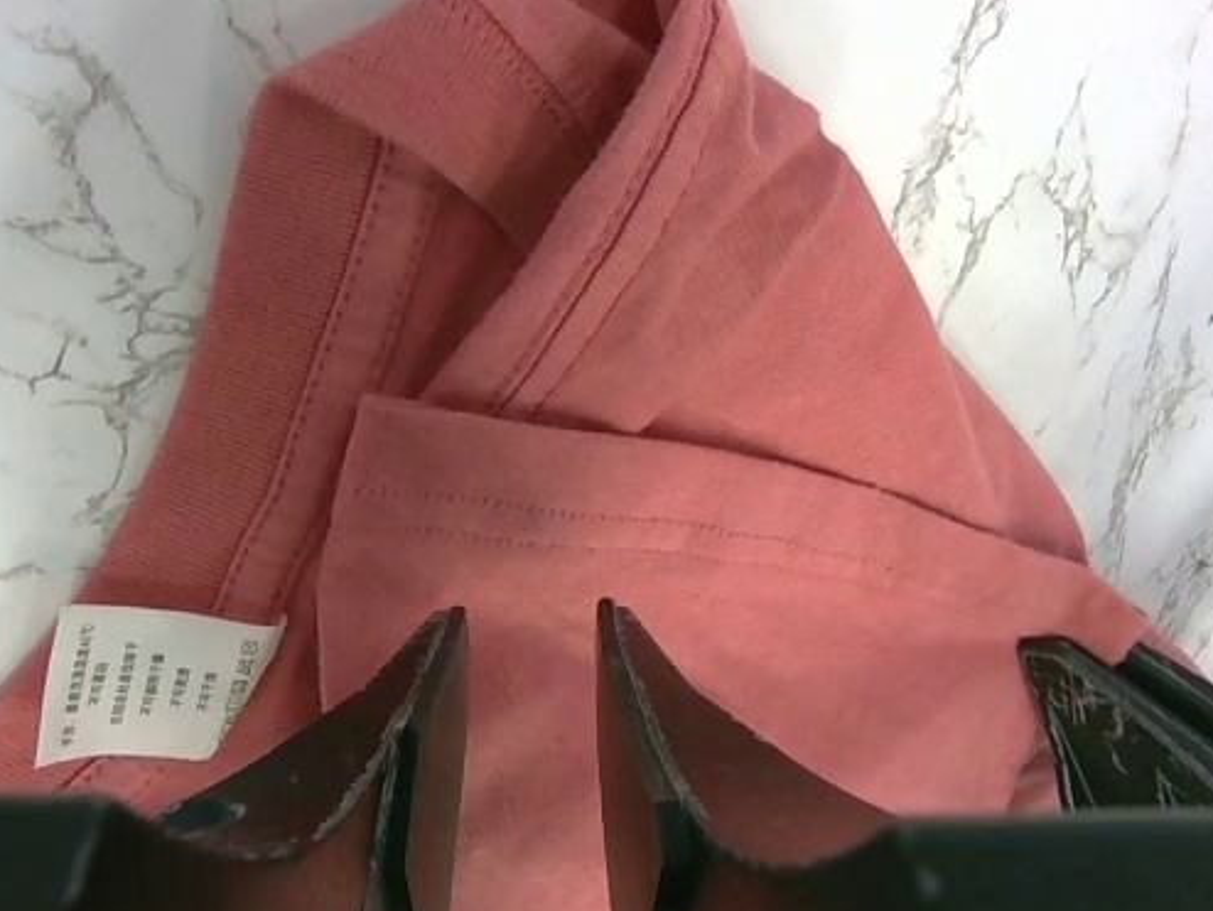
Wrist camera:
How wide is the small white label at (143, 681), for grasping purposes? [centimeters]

3.0 cm

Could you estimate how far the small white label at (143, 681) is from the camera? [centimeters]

15.1 cm

